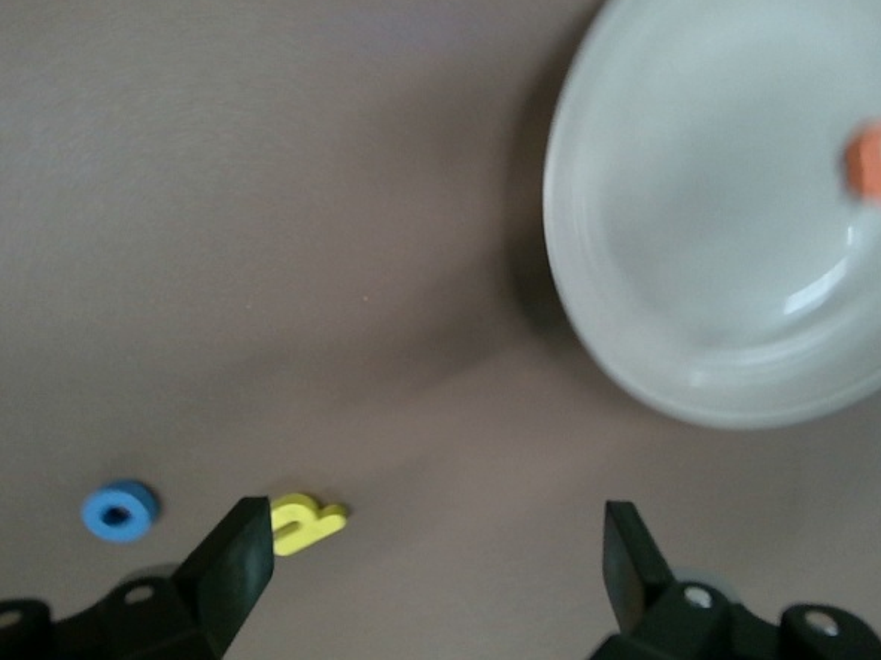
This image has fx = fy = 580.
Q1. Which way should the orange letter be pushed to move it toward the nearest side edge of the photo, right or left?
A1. right

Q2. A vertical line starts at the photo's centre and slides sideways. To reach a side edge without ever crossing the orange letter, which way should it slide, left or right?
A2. left

